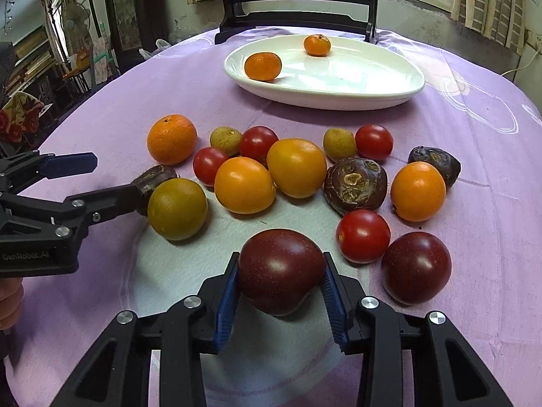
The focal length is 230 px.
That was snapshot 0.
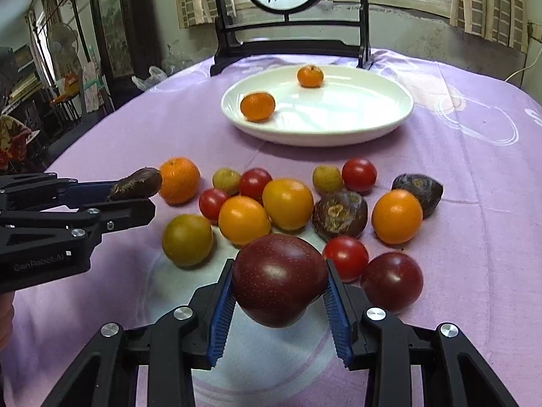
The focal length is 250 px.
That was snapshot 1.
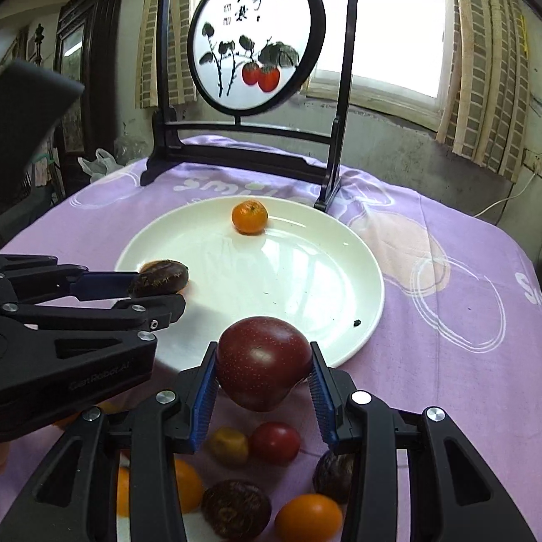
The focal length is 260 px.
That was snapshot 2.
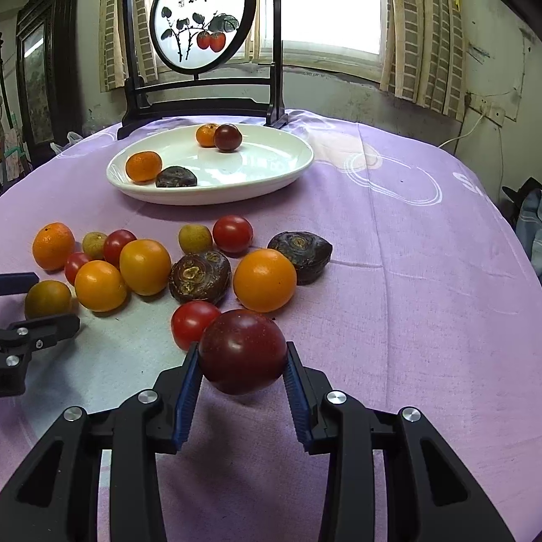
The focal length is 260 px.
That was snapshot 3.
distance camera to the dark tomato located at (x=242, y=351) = 94 mm
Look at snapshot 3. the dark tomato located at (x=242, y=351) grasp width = 36 mm
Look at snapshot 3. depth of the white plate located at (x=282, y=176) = 216 mm
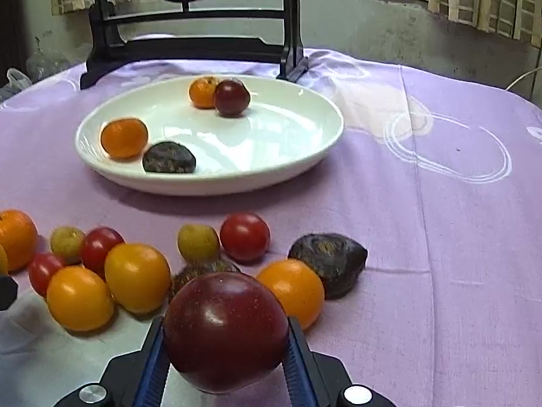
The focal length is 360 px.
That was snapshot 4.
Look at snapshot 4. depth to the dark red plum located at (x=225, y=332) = 93 mm
